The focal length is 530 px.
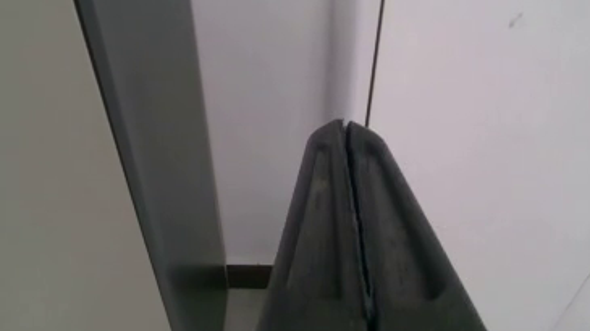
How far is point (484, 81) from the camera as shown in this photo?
33.9cm

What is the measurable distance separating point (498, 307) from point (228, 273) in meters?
0.482

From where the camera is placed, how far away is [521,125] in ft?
1.176

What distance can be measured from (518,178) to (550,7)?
0.426ft

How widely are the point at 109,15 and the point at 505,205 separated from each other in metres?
0.321

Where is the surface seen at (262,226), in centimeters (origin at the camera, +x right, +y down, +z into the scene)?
(-4.9, 9.3, 80.6)

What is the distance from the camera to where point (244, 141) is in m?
0.692

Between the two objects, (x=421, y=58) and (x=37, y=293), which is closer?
(x=421, y=58)

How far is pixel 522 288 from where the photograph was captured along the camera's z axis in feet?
1.598

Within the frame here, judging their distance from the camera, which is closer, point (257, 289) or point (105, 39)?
point (105, 39)

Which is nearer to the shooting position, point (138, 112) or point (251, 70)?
point (138, 112)

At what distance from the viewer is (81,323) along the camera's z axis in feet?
1.772

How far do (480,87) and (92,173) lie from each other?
0.945ft

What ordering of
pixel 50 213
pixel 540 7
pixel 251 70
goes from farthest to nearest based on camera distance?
pixel 251 70
pixel 50 213
pixel 540 7

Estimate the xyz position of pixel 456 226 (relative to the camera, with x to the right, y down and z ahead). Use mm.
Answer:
(132, 50, 429)

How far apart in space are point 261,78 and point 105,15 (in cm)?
30.2

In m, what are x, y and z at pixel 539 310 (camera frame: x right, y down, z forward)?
(0.240, 0.143, 0.515)

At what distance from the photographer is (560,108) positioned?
0.350m

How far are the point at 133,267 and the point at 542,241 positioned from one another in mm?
357

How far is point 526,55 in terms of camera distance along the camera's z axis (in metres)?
0.329

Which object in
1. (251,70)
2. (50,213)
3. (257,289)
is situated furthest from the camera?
(257,289)

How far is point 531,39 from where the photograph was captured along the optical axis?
325 mm

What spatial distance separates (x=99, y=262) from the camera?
1.553ft
